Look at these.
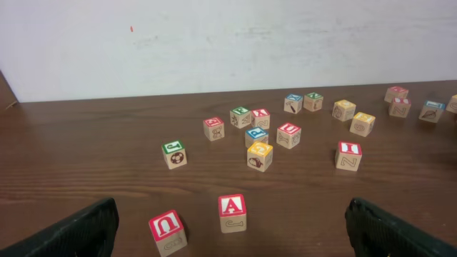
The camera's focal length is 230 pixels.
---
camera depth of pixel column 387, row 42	57.2 cm
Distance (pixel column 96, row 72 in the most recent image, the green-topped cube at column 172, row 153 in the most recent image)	38.7 cm
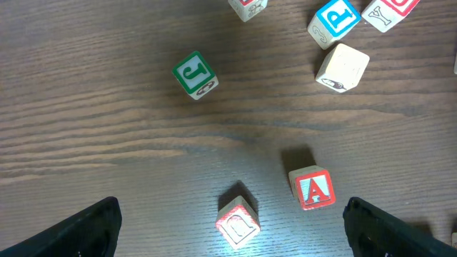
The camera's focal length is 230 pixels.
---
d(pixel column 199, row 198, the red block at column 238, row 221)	5.1 cm
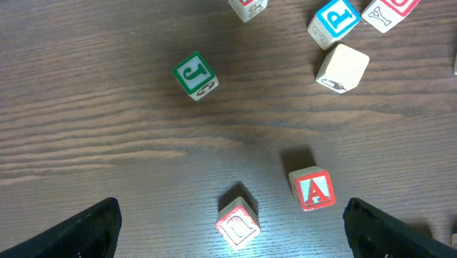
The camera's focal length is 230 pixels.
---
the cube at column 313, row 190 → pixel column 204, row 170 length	10.4 cm
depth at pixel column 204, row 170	23.4 cm
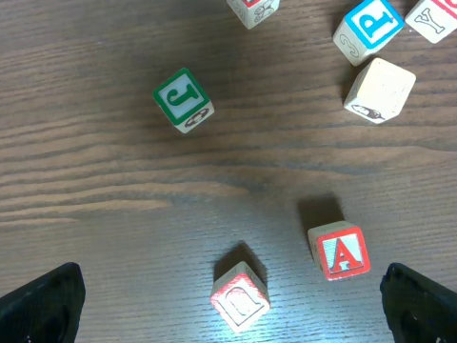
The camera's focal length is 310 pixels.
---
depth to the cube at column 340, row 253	19.8 cm
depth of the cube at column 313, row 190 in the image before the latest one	19.9 cm
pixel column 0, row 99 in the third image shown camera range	24.7 cm
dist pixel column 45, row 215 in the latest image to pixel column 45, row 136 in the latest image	6.3 cm
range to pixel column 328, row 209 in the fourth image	22.9 cm
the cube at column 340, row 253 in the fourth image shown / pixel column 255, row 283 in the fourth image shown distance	5.9 cm
